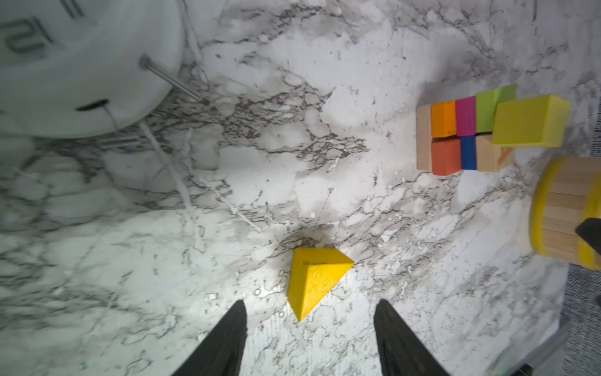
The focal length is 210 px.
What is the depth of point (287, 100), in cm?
15.5
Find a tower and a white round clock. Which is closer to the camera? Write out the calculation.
Tower: pixel (471, 133), depth ≈ 18.4 cm
White round clock: pixel (80, 65), depth ≈ 7.1 cm
Compare the depths: 7.1 < 18.4
Closer: white round clock
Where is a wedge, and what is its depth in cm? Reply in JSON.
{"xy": [317, 282], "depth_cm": 15.1}
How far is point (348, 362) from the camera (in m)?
0.216
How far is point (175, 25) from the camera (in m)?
0.109
